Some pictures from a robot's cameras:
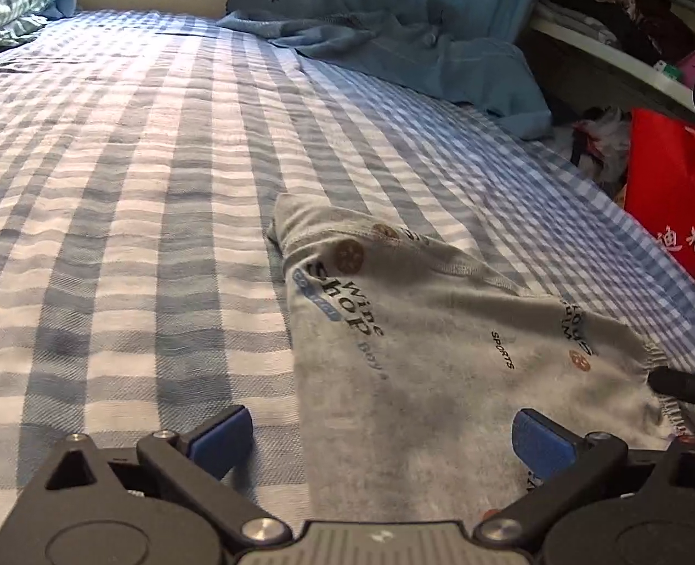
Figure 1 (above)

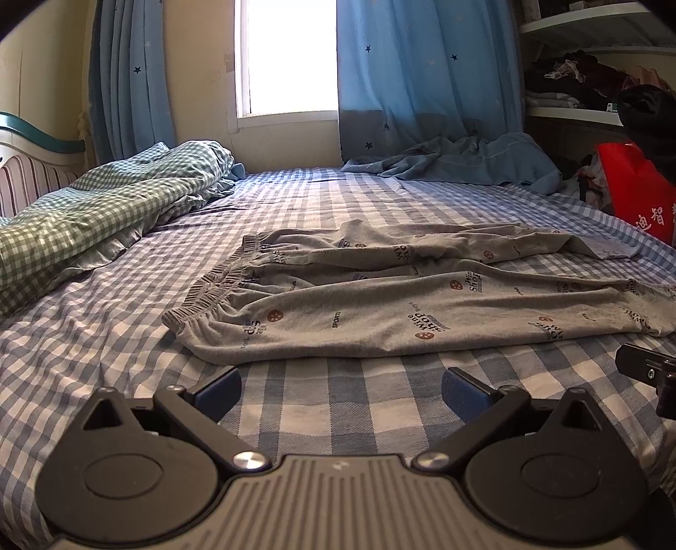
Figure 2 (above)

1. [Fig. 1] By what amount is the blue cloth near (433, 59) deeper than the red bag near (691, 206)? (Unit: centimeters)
54.5 centimeters
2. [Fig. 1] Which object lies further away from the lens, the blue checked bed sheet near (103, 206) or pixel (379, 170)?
pixel (379, 170)
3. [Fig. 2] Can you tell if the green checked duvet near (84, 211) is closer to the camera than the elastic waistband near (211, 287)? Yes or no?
no
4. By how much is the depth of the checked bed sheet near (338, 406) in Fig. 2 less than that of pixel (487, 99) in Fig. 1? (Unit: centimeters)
79.7 centimeters
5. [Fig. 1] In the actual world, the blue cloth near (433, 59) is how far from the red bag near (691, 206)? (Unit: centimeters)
81.9 centimeters
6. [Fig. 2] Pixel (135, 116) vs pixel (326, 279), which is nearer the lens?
pixel (326, 279)
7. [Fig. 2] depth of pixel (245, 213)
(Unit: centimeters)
71.5 centimeters
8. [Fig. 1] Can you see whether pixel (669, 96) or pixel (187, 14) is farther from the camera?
pixel (187, 14)
